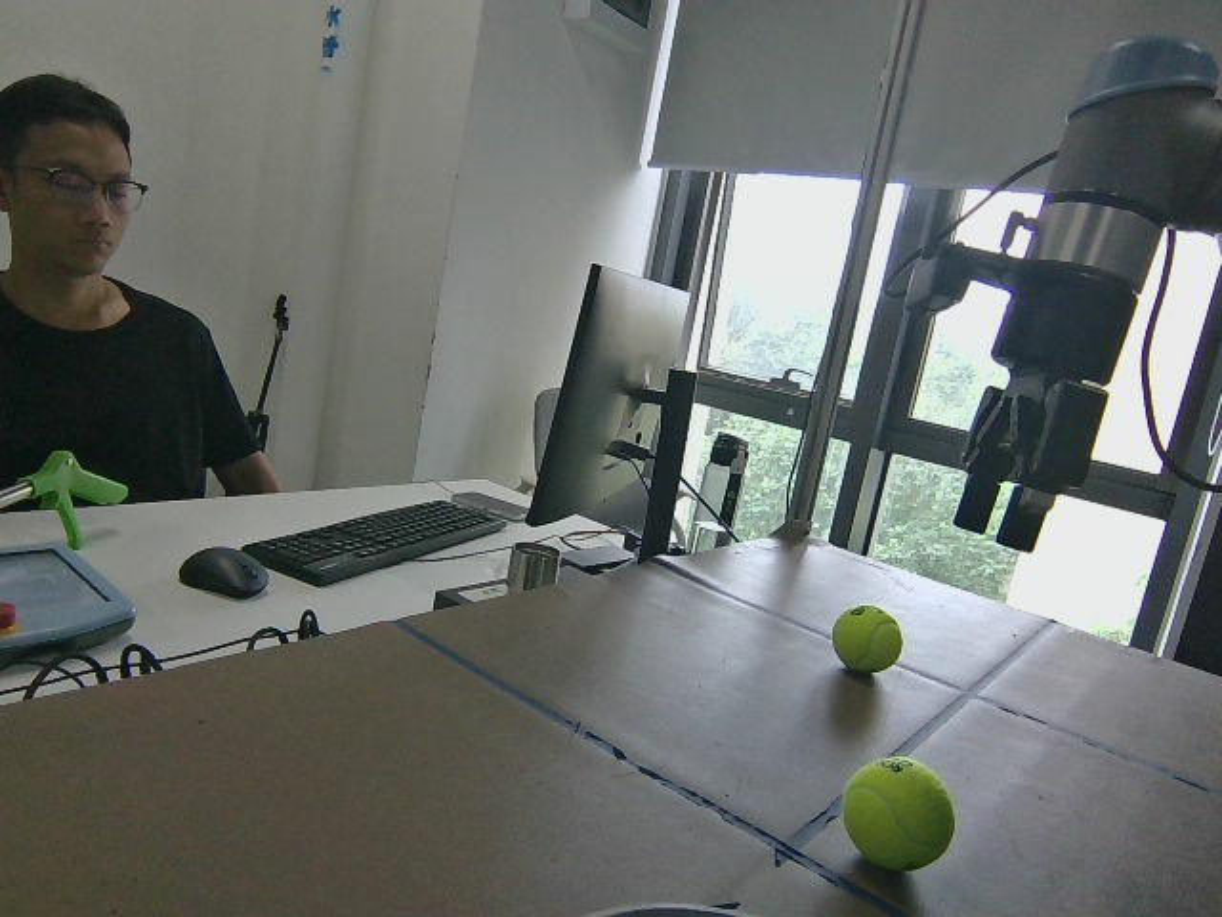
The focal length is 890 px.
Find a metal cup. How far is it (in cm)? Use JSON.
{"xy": [531, 562], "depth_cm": 99.8}
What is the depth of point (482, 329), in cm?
256.7
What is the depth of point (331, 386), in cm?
266.1
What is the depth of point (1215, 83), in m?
0.52
